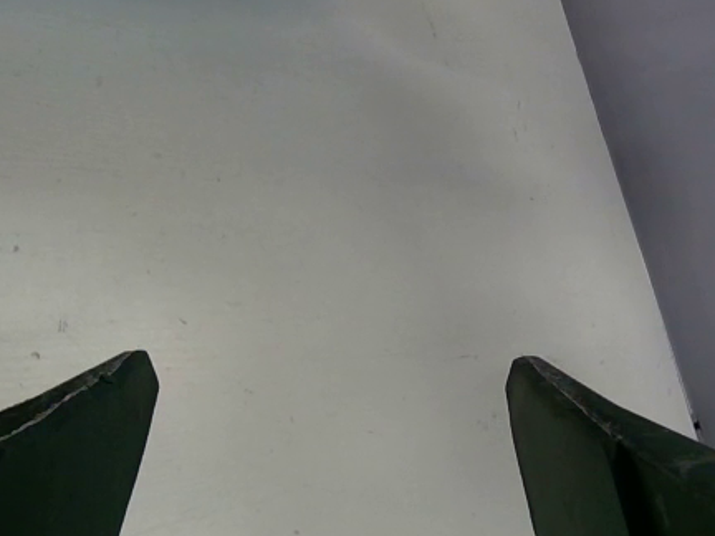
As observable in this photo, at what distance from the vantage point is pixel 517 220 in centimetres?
61.6

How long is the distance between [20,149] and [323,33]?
0.871ft

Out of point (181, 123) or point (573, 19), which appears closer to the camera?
point (181, 123)

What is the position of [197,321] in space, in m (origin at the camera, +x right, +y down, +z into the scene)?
(-0.093, 0.032, 0.378)

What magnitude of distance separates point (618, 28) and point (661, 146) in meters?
0.168

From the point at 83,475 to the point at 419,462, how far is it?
365mm

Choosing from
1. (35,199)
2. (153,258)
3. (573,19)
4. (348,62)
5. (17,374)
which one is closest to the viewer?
(17,374)

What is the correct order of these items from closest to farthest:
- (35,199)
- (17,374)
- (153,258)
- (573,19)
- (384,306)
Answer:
(17,374), (35,199), (153,258), (384,306), (573,19)

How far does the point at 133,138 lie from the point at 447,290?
265mm

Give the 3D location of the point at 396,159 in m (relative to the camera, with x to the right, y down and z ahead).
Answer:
(0.031, -0.087, 0.532)

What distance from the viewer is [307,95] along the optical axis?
491mm

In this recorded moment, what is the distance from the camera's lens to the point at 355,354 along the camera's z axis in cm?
44.3

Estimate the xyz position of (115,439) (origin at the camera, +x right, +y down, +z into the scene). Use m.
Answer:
(-0.048, 0.034, 0.126)

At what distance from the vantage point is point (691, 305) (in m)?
0.781

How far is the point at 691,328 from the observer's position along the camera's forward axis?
78.1 cm

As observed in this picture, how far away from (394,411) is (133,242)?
0.685 ft

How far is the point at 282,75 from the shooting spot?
48.2 cm

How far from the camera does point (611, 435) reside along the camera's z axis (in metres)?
0.093

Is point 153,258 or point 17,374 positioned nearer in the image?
point 17,374

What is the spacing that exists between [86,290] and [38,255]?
29 millimetres

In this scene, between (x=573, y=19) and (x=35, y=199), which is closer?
(x=35, y=199)

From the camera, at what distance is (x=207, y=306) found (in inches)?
15.15

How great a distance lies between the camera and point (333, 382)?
1.394ft
